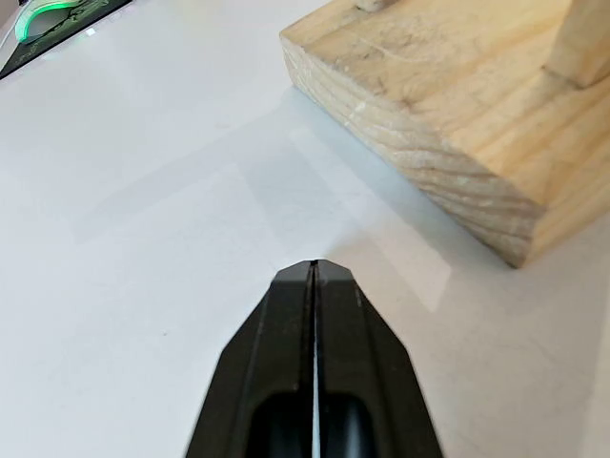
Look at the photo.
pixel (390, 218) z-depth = 0.112m
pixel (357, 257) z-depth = 0.108m
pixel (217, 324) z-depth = 0.107m
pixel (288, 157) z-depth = 0.144m
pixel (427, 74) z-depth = 0.110m
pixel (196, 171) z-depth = 0.157m
